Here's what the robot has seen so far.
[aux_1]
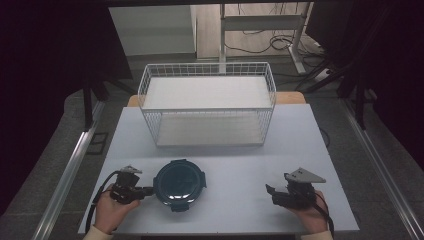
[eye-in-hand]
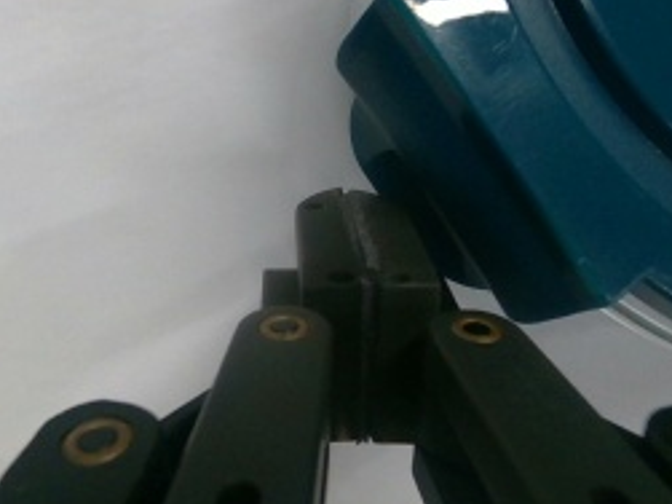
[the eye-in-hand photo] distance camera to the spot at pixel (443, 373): 7 centimeters
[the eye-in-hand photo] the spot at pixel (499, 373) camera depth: 7 centimeters
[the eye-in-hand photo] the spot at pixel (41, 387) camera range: 13 centimeters
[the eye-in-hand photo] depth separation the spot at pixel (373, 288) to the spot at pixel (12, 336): 4 centimeters
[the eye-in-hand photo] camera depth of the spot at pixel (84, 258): 13 centimeters
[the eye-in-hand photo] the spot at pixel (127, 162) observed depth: 14 centimeters
